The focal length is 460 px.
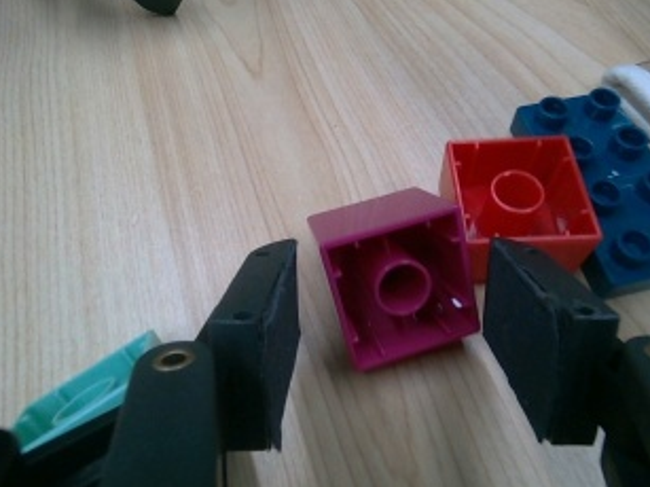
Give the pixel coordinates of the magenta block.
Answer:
(394, 276)

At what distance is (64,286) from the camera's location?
0.439 ft

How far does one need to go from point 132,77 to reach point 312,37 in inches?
2.77

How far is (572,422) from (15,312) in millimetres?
138

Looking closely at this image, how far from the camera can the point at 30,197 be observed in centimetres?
15.2

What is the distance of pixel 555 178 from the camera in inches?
4.74

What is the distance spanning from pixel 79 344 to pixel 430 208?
9.8cm

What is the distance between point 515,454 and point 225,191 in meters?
0.107

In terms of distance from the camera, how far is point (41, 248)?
141mm

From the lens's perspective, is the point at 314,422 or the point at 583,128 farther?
the point at 583,128

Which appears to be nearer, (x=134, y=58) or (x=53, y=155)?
(x=53, y=155)

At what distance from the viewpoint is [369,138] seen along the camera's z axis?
15.1 cm

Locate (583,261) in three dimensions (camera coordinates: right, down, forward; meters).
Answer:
(0.069, 0.005, 0.118)

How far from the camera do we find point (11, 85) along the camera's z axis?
18.1 centimetres

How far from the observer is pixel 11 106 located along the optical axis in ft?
0.574

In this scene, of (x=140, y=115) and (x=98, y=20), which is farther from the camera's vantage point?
(x=98, y=20)

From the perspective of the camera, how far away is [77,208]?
0.148 m

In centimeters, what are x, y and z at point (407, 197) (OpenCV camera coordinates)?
(1.8, -1.0, 10.0)
